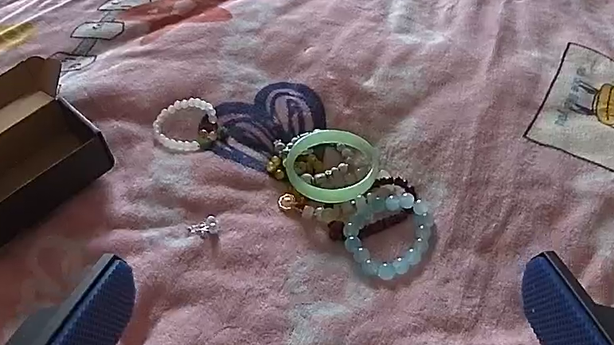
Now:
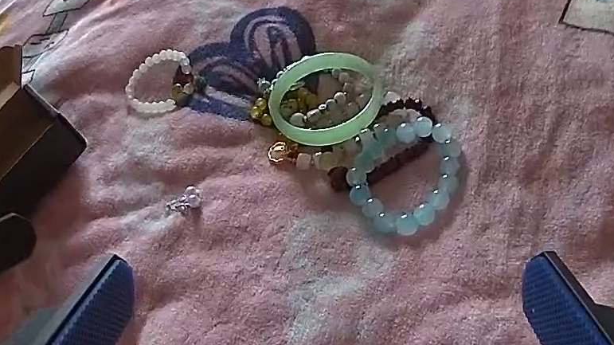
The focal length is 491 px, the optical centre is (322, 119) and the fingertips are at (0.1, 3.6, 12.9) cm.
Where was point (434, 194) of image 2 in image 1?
[410, 252]
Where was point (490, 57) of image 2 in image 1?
[466, 156]
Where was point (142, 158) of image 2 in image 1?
[167, 185]
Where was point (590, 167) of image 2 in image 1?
[531, 247]
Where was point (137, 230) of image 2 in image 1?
[158, 244]
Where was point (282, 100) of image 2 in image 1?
[295, 161]
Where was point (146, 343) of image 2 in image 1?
[159, 336]
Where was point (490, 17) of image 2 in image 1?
[470, 124]
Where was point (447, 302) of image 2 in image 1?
[413, 331]
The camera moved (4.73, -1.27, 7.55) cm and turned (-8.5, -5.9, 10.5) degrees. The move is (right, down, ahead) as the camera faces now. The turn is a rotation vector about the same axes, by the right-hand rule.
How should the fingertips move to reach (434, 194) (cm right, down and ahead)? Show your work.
Same point in image 1: (410, 252)
Lens distortion: small
Without the rotation = (410, 252) rotated by (8.5, 5.9, -10.5) degrees = (477, 156)
Disparity in x = 477 - 434 = 43 px
Pixels from centre = 477 - 322 = 155 px
Depth = (focal length × move right - pixels from centre × move ahead) / disparity = (491 × 4.73 - 155 × 7.55) / 43 = (2322.43 - 1170.25) / 43 = 1152.18 / 43 = 26.8 cm
Right of the camera ≈ 6.3 cm
Down from the camera ≈ 4.2 cm
Offset = (right, down, depth) - fingertips = (6.3, 4.2, 26.8) - (0.1, 3.6, 12.9) = (6.2, 0.6, 13.9) cm
Between the fingers? no
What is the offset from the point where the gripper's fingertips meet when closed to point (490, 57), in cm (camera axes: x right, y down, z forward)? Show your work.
Same point in image 1: (466, 156)
Lens distortion: too large to triangulate
Estimated depth ≈ 29.1 cm
Right of the camera ≈ 10.5 cm
Down from the camera ≈ -3.8 cm
Offset = (right, down, depth) - fingertips = (10.5, -3.8, 29.1) - (0.1, 3.6, 12.9) = (10.4, -7.4, 16.2) cm
Between the fingers? no
